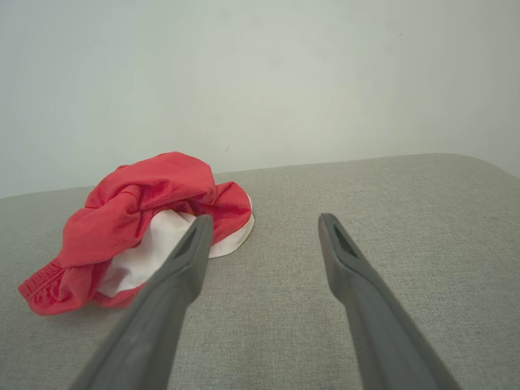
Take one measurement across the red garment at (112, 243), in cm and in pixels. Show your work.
Real size: about 19.0 cm
Endpoints: (27, 301), (212, 176)
Apparent size = sqrt((212 - 27)^2 + (301 - 176)^2) = 223 px
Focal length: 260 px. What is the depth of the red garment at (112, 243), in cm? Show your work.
Distance from the camera = focal length * real size / apparent size = 260 * 19.0 / 223 = 22.2 cm
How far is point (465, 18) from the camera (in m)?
0.496
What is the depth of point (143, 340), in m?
0.061
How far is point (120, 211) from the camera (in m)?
0.206
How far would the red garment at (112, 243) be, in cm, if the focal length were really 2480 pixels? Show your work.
Distance from the camera = focal length * real size / apparent size = 2480 * 19.0 / 223 = 211.3 cm
